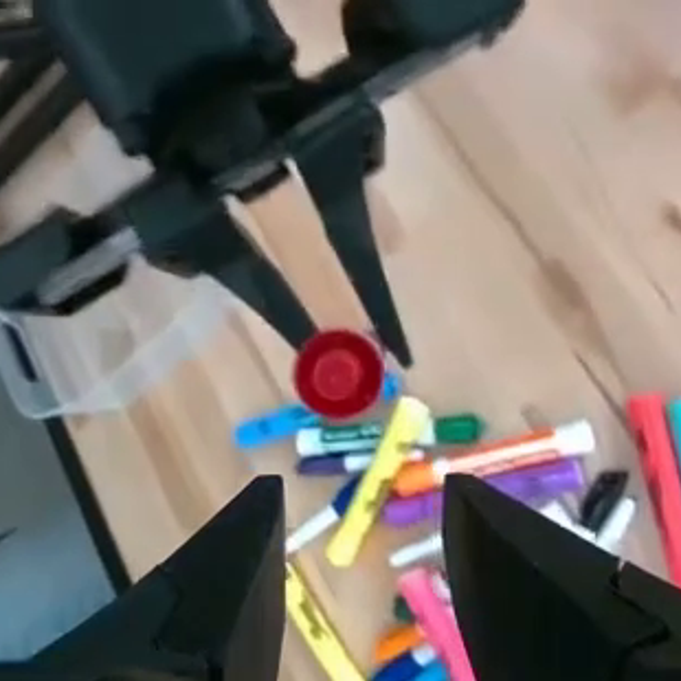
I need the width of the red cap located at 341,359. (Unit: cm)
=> 1.8 centimetres.
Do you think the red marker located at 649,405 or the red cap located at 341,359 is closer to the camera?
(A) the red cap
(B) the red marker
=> A
